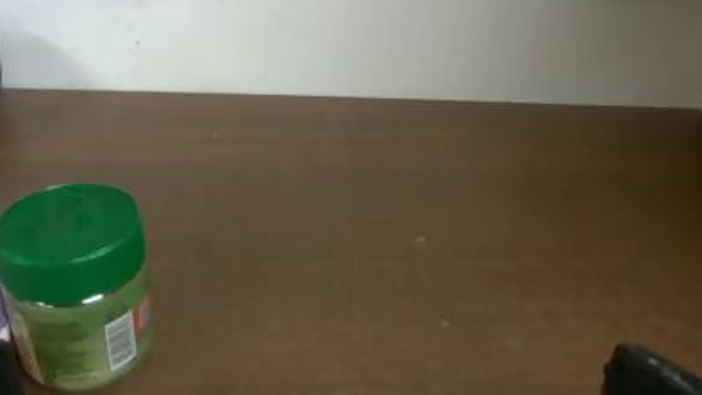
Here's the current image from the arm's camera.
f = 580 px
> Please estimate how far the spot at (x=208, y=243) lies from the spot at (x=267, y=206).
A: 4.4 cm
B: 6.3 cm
B
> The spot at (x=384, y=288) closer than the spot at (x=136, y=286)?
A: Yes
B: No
B
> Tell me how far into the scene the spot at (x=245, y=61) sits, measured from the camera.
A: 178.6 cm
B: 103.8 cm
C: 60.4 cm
C
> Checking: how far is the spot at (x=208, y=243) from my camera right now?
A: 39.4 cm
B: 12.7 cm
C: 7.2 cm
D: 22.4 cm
A
